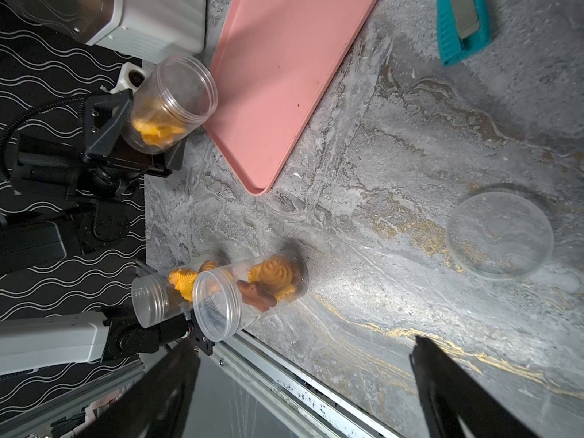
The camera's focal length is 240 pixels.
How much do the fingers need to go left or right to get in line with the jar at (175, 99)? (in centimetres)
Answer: Left by 14.1 cm
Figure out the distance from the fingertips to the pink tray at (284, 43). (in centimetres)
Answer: 33.3 cm
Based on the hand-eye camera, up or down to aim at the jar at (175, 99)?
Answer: Up
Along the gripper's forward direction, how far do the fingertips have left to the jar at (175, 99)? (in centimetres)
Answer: 21.7 cm
